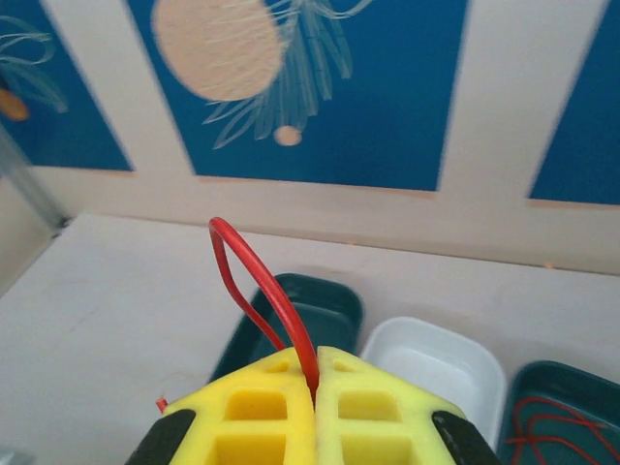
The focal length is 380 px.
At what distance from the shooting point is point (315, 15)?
0.439 metres

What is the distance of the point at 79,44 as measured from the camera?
539mm

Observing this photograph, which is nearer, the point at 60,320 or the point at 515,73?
the point at 515,73

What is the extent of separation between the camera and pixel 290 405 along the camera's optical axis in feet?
0.220

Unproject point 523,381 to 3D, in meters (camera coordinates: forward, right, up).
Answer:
(0.460, 0.263, -0.182)

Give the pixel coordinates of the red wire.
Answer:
[267, 291]

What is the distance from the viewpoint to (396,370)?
520mm

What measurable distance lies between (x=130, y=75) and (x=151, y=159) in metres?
0.156

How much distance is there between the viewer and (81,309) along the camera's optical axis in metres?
0.659

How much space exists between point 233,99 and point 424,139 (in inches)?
10.84

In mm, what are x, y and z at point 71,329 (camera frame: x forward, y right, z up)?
(632, -397, -163)

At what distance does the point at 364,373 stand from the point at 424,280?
1.893ft

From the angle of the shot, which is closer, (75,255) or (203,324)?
(203,324)

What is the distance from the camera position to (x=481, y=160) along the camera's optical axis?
1.713 feet

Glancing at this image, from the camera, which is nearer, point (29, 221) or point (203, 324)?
point (203, 324)

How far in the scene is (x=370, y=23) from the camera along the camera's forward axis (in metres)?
0.431

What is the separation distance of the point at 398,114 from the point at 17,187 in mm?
769

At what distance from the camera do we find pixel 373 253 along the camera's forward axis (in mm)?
674
